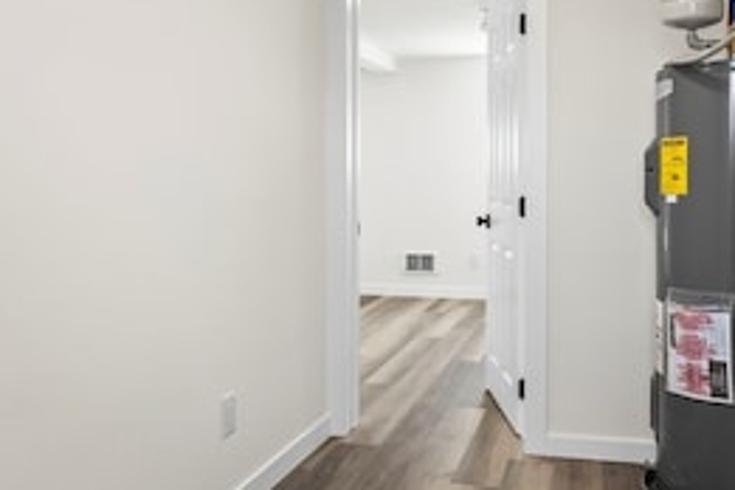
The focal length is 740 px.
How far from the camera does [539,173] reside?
305 cm

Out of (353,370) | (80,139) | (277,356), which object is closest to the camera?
(80,139)

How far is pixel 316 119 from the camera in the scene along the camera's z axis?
3.21 metres

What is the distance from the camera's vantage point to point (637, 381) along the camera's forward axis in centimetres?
305

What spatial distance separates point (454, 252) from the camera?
23.6 feet

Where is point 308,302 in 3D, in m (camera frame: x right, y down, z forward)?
(-0.23, 0.22, 3.20)

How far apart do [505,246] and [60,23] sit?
2.38m

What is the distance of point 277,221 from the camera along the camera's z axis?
114 inches

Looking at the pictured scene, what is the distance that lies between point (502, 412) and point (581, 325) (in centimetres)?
82

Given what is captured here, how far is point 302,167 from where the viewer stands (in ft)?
10.1

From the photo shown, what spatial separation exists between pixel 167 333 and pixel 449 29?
423cm

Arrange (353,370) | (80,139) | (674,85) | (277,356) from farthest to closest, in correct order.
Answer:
(353,370) > (277,356) > (674,85) > (80,139)

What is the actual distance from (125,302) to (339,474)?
1.36 metres

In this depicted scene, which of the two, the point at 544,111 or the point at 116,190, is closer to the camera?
the point at 116,190

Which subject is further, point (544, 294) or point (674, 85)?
point (544, 294)

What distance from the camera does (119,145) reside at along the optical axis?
1963mm

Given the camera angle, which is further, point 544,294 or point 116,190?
point 544,294

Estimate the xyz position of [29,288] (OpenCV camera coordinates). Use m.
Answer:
(-0.72, 0.08, 1.70)

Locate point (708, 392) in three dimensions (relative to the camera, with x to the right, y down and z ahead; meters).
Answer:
(1.12, 0.47, 2.42)

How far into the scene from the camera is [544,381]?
314cm

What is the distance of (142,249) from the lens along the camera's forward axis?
2.08m

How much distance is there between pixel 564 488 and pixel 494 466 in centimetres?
32

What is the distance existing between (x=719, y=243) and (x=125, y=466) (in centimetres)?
188
